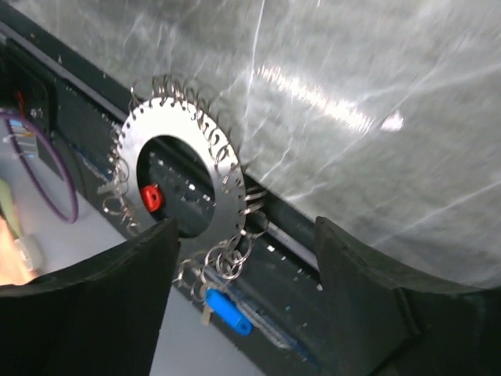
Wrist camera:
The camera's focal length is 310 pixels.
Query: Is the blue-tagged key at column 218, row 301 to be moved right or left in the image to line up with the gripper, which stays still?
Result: right
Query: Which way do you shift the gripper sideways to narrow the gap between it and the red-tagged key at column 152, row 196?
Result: left
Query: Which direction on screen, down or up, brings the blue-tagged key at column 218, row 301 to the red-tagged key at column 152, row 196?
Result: up
